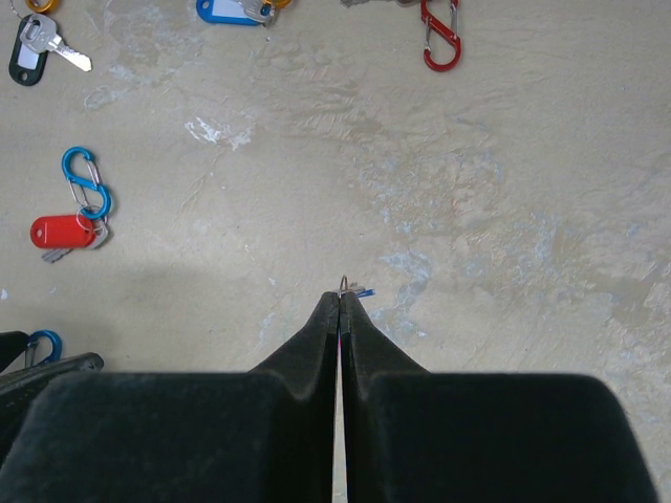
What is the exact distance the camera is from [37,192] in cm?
28.1

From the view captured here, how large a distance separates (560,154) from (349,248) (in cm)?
14.0

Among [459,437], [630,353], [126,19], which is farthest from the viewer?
[126,19]

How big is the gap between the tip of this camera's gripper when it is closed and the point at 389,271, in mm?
113

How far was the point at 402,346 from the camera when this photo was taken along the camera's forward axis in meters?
0.257

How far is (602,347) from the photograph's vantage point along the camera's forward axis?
245 millimetres

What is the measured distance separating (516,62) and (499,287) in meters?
0.138

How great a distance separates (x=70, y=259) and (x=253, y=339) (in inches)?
5.46

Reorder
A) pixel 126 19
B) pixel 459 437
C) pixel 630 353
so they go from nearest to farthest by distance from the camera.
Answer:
pixel 459 437
pixel 630 353
pixel 126 19

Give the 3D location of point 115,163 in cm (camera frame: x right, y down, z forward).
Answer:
(-15.3, -6.3, 27.5)

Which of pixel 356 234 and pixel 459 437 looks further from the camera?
pixel 356 234

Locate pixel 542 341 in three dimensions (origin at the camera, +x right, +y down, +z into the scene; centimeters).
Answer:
(12.2, 5.1, 24.9)

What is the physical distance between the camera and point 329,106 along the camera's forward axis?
0.260 meters

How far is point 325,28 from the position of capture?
0.260 meters

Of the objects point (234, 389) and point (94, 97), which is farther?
point (94, 97)

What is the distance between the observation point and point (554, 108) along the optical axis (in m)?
0.247

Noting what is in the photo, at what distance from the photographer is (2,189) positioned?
28.4cm

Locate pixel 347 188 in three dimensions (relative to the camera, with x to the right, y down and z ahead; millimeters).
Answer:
(3, -43, 260)

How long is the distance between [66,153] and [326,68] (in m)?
0.183

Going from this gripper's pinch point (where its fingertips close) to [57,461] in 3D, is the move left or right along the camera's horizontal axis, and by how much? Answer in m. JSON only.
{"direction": "left", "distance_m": 0.020}

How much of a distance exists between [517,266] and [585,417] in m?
0.235

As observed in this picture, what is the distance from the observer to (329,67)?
0.260 meters

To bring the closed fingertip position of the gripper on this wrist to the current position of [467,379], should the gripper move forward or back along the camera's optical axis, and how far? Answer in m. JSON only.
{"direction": "back", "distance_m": 0.115}

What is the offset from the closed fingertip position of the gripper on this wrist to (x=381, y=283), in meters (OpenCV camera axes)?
(0.025, 0.001, 0.109)

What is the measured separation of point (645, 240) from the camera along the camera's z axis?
0.795ft

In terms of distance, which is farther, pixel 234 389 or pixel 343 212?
pixel 343 212

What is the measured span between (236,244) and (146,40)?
15.1cm
